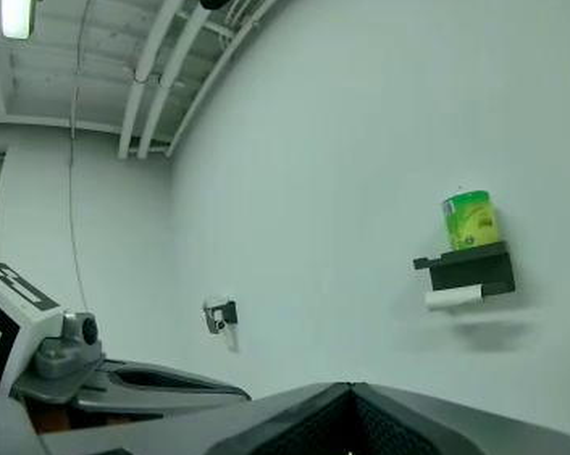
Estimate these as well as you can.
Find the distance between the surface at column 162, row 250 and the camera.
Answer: About 88.3in from the camera.
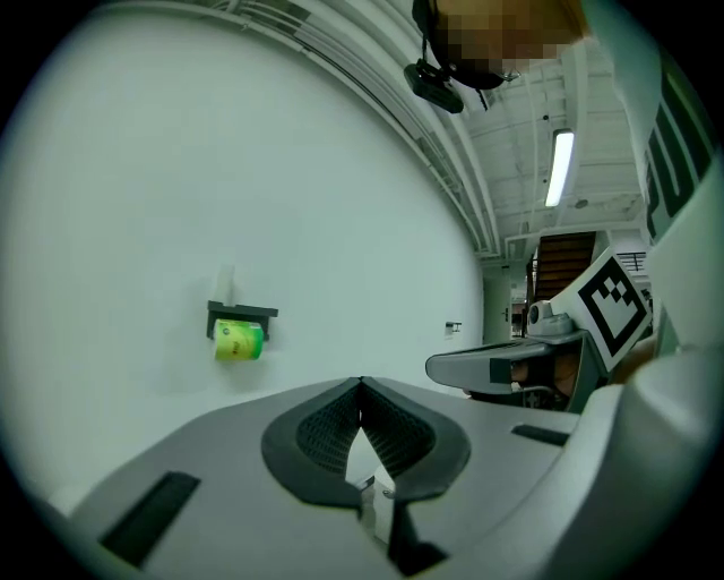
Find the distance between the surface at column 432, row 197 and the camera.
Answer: About 60.1in from the camera.
